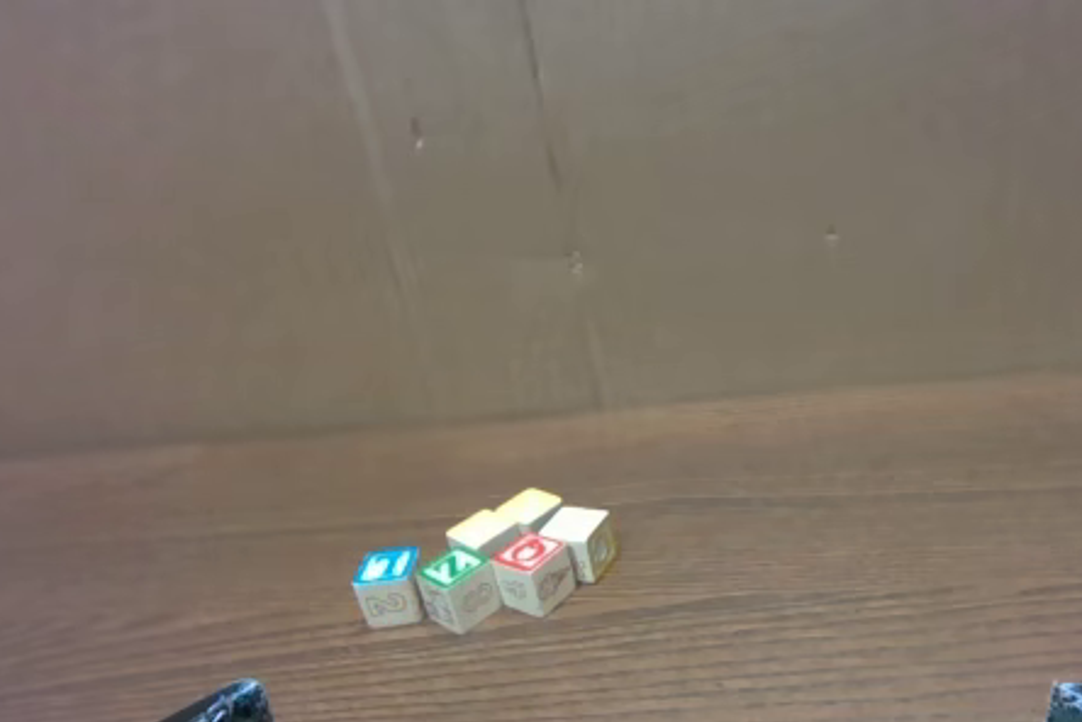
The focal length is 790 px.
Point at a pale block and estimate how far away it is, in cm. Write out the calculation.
Pixel: (532, 564)
Edge pixels: (503, 597), (566, 551)
Span in pixels = sqrt((566 - 503)^2 + (597 - 551)^2) = 78 px
Actual span: about 4.2 cm
Distance from the camera = focal length * actual span / span in pixels = 790 * 4.2 / 78 = 42.5 cm
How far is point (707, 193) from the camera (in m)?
0.567
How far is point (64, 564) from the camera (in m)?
0.558
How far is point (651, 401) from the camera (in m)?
0.647
